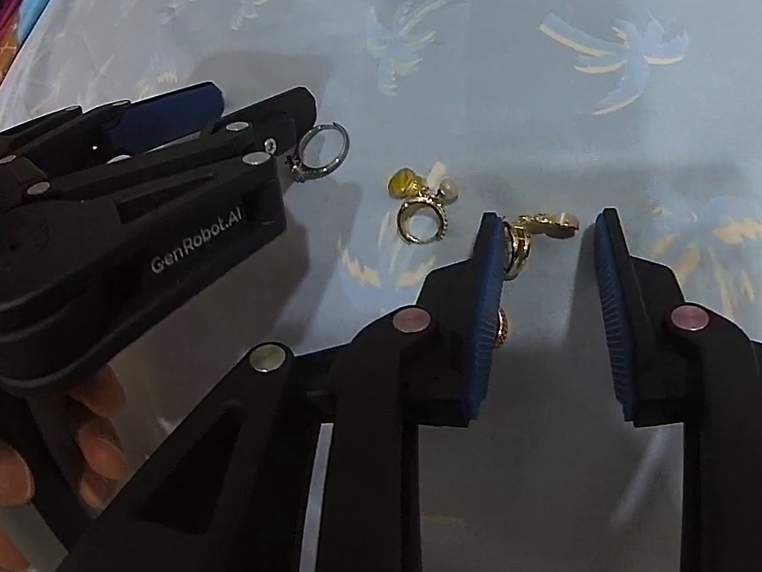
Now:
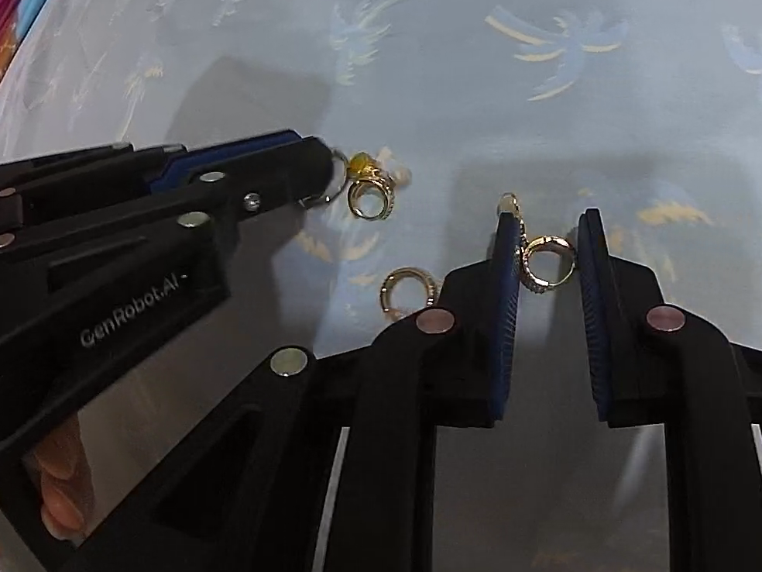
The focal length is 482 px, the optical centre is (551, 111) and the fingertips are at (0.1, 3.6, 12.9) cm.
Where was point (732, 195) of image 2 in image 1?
out of view
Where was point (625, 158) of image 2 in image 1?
[693, 171]
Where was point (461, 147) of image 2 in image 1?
[520, 162]
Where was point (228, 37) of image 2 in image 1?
[249, 41]
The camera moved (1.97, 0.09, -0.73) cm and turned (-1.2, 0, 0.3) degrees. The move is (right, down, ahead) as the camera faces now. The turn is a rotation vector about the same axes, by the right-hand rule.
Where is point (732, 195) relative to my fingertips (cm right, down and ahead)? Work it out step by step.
Same point in image 1: out of view, so can't triangulate
Depth by eye ≈ 13.2 cm
Right of the camera ≈ 5.3 cm
Down from the camera ≈ 2.5 cm
Offset = (right, down, depth) − fingertips = (5.3, 2.5, 13.2) − (0.1, 3.6, 12.9) = (5.2, -1.1, 0.3) cm
Would the fingertips close on that exact spot? no
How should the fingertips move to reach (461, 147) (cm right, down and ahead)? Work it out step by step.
Same point in image 1: (520, 162)
Lens distortion: small
Without the rotation = (520, 162) rotated by (1.2, 0, -0.3) degrees = (520, 152)
Shift in x = 520 − 461 = 59 px
Pixels from centre = 520 − 551 = -31 px
Depth = (focal length × move right − pixels from centre × move ahead) ÷ shift = (482 × 1.97 − (-31) × (-0.73)) ÷ 59 = (949.54 − 22.63) ÷ 59 = 926.91 ÷ 59 = 15.7 cm
Right of the camera = (x − centre x) × depth ÷ focal length = (461 − 551) × 15.7 ÷ 482 = -2.9 cm
Down from the camera = (y − centre y) × depth ÷ focal length = (147 − 111) × 15.7 ÷ 482 = 1.2 cm
Offset = (right, down, depth) − fingertips = (-2.9, 1.2, 15.7) − (0.1, 3.6, 12.9) = (-3.0, -2.4, 2.8) cm
Would the fingertips close on that exact spot? no
